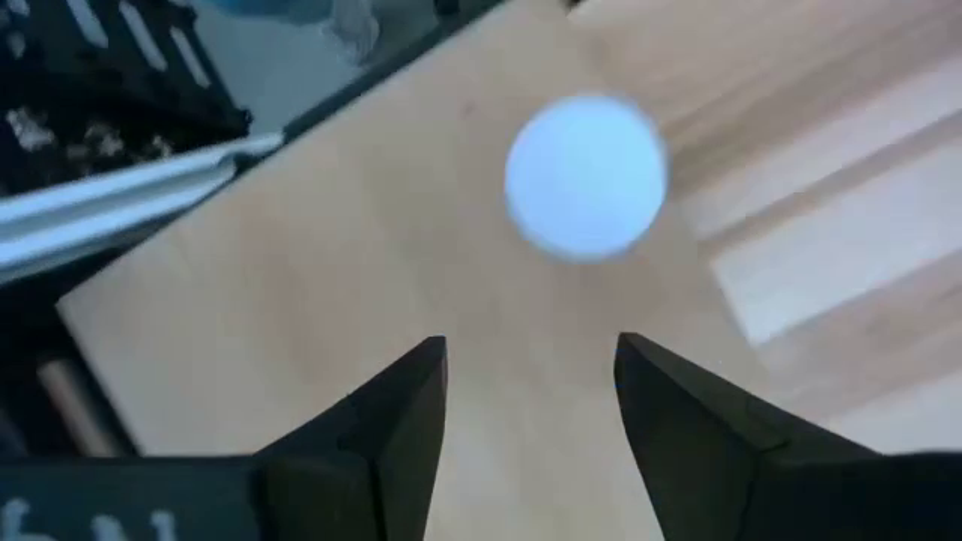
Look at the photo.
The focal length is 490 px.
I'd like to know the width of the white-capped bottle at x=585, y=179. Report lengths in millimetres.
26 millimetres

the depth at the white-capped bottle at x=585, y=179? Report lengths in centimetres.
8.0 centimetres

